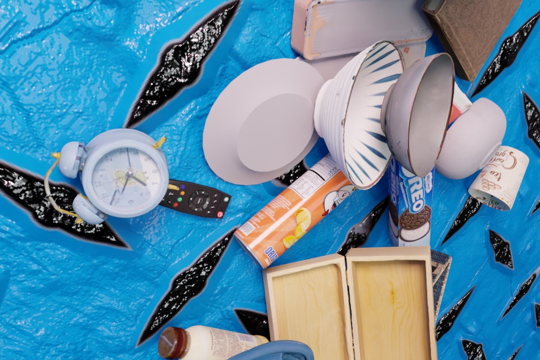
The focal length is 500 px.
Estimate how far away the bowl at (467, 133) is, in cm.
78.6
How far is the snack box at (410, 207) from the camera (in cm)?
76.3
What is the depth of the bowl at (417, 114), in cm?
60.3
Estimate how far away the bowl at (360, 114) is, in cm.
61.2
